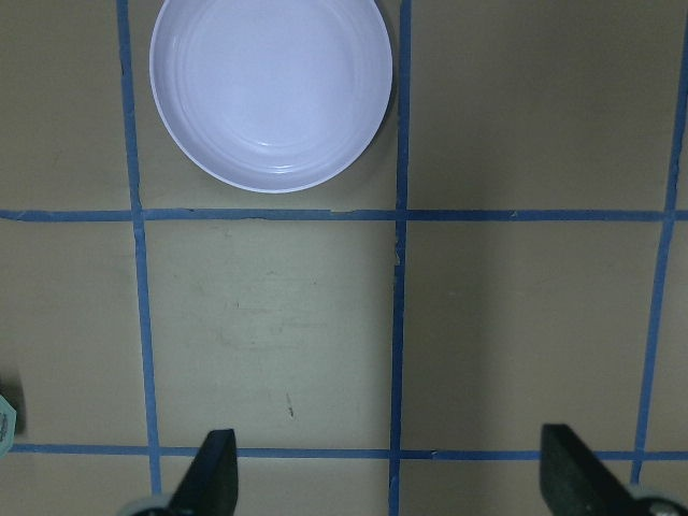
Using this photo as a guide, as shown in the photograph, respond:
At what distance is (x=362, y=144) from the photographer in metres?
0.423

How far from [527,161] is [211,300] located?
1.042 feet

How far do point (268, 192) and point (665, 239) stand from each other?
1.188 feet

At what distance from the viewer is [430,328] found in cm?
47.5

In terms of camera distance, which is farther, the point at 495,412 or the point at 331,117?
the point at 495,412

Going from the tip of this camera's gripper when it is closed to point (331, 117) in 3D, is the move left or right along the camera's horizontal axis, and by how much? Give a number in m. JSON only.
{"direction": "left", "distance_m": 0.026}

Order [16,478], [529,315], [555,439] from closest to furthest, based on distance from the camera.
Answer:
[555,439], [529,315], [16,478]

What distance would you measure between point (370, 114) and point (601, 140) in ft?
0.677

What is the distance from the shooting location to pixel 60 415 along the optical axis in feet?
1.639

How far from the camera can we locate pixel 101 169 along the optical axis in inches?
17.87

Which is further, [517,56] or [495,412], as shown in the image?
[495,412]

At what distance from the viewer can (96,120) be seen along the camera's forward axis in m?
0.446

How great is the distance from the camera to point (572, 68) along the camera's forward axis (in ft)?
1.409

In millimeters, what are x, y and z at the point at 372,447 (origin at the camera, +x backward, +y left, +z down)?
(-499, -26, 188)

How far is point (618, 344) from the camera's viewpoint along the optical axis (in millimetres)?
474

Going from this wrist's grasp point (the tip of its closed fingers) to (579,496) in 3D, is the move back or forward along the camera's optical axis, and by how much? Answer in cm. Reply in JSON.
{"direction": "back", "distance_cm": 3.9}

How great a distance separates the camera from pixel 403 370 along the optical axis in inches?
19.03

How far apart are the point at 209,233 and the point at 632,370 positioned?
42.4 centimetres

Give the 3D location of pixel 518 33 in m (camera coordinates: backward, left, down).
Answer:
(-0.425, -0.147, -0.193)

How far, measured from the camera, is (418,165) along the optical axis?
17.60 inches

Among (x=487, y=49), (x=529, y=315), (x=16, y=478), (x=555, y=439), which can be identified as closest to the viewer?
(x=555, y=439)

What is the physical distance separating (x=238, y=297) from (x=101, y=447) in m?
0.215

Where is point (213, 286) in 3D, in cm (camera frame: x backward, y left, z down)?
(-47.2, 12.6, 2.5)

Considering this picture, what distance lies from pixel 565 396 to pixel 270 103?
391mm

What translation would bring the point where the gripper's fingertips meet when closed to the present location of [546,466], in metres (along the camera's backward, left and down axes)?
(0.017, -0.045, 0.002)

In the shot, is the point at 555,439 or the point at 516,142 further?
the point at 516,142

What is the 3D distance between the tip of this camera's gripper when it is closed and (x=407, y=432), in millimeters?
357
